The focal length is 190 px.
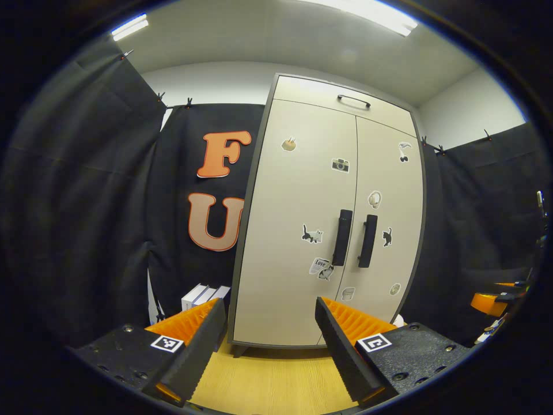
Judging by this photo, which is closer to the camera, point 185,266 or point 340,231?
point 340,231

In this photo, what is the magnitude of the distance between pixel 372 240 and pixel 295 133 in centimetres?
37.1

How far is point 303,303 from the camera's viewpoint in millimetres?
424

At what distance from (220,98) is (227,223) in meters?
0.936

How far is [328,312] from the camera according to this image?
111 mm

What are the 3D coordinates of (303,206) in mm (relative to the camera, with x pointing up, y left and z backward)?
(4, -66, -441)

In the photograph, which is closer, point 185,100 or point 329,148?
point 329,148

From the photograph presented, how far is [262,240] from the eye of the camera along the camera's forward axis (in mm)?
429

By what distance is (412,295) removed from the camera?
702mm

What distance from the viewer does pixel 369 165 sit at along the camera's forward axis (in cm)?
46.1

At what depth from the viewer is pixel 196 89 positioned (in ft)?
3.232

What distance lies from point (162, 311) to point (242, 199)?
3.544 feet

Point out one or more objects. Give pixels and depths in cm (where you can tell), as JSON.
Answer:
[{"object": "shoe cabinet", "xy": [326, 213], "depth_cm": 44.3}, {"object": "slim handle", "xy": [354, 101], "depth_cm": 48.1}, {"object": "wooden table", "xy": [272, 380]}]

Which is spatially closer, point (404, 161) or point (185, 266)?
point (404, 161)

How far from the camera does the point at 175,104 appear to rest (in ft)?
3.140

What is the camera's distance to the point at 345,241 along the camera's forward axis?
40.6cm

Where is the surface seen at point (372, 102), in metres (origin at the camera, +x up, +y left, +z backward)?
(0.425, -0.344, -0.487)

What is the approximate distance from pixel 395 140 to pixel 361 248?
409 millimetres
